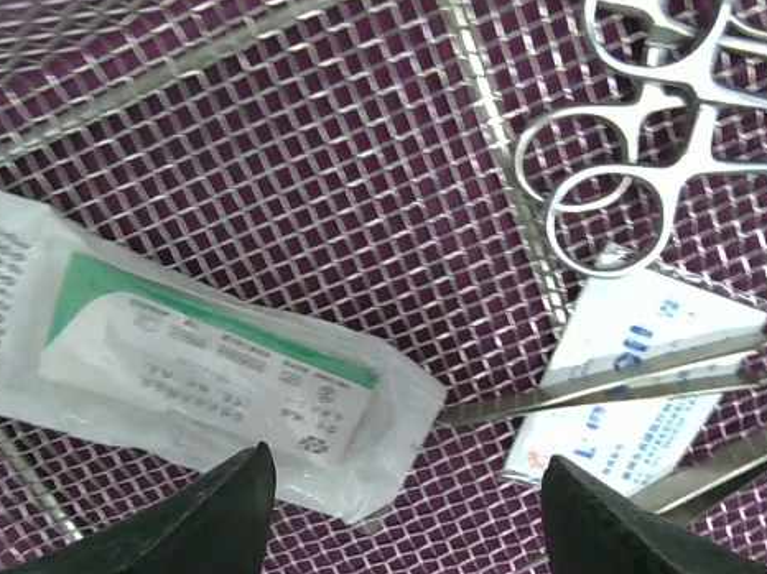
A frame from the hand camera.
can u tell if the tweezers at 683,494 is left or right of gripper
right
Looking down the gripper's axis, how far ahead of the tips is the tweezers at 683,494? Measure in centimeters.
1.2
